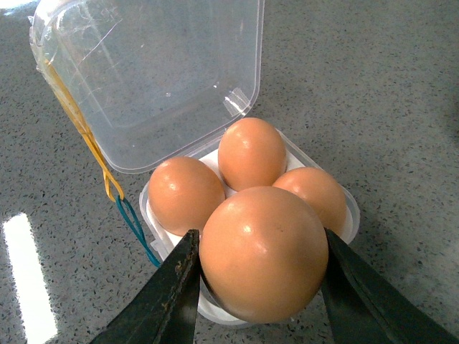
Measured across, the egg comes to 39 mm.
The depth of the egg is 76 mm.
